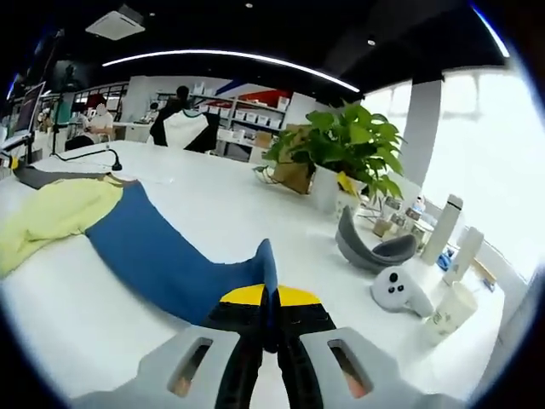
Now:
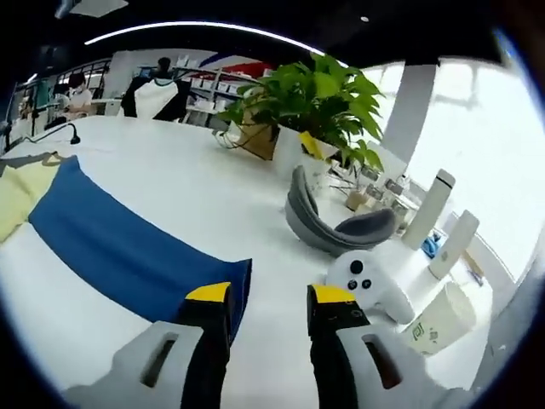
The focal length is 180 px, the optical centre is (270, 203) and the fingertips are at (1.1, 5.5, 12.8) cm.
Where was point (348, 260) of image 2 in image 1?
[388, 273]
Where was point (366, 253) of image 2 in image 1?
[399, 267]
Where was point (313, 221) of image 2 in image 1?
[361, 248]
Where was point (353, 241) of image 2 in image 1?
[388, 260]
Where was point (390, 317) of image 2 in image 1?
[416, 313]
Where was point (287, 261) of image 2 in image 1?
[342, 279]
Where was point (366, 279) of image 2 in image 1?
[400, 285]
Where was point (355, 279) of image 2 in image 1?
[393, 286]
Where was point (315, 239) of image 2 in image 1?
[361, 260]
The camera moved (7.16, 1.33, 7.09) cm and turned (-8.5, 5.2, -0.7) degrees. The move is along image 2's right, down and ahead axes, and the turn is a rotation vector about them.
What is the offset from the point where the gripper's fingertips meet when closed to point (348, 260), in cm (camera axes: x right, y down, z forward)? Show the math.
Match in image 1: (388, 273)
Lens distortion: too large to triangulate
Estimated depth: about 17.2 cm
Right of the camera: about 8.4 cm
Down from the camera: about 6.0 cm
From the fingertips = (right, down, depth) - fingertips = (8.4, 6.0, 17.2) - (1.1, 5.5, 12.8) = (7.3, 0.5, 4.4) cm
Between the fingers? no
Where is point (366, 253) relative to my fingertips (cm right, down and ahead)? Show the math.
Match in image 1: (399, 267)
Lens distortion: too large to triangulate
Estimated depth: about 16.9 cm
Right of the camera: about 10.4 cm
Down from the camera: about 5.4 cm
From the fingertips = (right, down, depth) - fingertips = (10.4, 5.4, 16.9) - (1.1, 5.5, 12.8) = (9.3, -0.1, 4.1) cm
Between the fingers? no
